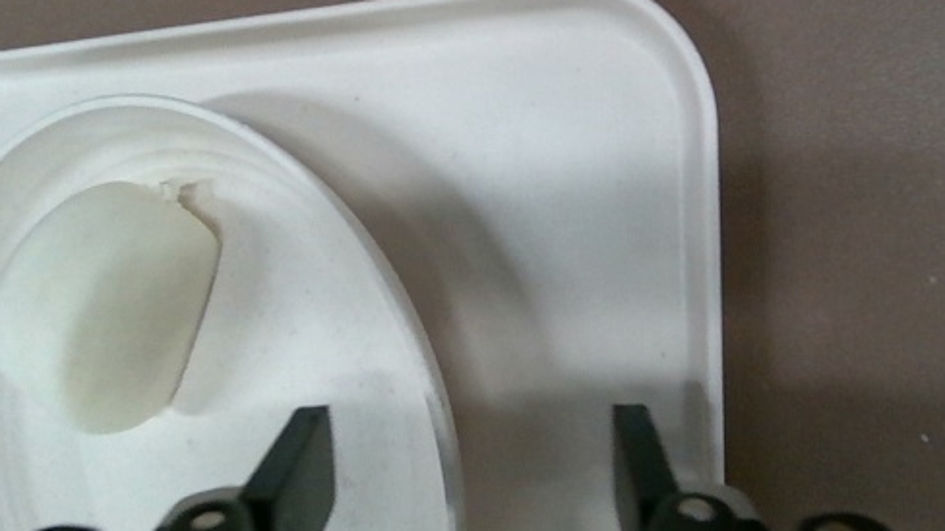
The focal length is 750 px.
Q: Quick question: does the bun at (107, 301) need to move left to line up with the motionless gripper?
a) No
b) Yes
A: a)
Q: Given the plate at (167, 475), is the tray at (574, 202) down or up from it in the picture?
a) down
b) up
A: b)
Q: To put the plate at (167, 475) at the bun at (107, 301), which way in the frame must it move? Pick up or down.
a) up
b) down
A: a)
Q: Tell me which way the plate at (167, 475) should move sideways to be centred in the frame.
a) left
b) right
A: b)
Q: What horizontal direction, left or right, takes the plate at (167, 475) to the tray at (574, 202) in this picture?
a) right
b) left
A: a)
